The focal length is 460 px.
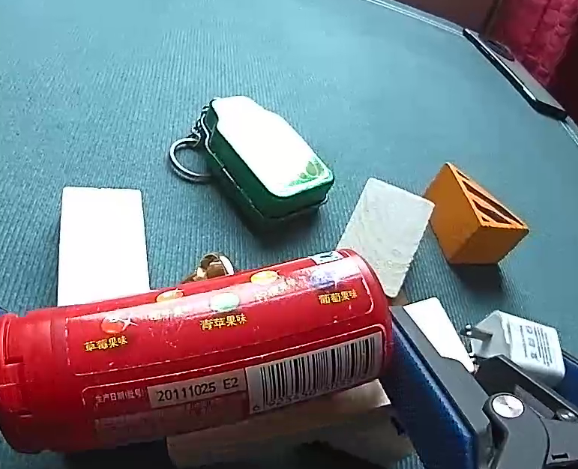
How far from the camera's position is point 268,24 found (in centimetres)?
33.2

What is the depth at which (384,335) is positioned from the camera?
10.5cm

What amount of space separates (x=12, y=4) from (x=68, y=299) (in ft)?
0.813

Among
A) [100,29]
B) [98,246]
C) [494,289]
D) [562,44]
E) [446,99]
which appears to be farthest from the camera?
[562,44]

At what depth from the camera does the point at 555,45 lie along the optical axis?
518 millimetres

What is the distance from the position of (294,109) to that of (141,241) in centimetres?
14.7

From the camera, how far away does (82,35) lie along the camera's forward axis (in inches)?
9.68

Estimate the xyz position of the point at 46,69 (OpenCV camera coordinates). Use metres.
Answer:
(-0.130, -0.089, 0.215)

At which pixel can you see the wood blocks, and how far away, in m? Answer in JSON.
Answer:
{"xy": [286, 427], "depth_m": 0.115}

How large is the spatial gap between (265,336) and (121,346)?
3.0 cm

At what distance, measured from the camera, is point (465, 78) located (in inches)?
16.32

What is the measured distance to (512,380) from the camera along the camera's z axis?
15.9 cm

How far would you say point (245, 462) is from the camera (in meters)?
0.134

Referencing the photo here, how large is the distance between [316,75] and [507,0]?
50.6 centimetres

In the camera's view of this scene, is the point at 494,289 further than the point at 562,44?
No

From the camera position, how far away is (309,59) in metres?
0.314

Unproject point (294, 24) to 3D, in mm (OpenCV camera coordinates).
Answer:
(10, -169, 349)

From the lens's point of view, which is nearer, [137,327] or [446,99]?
[137,327]
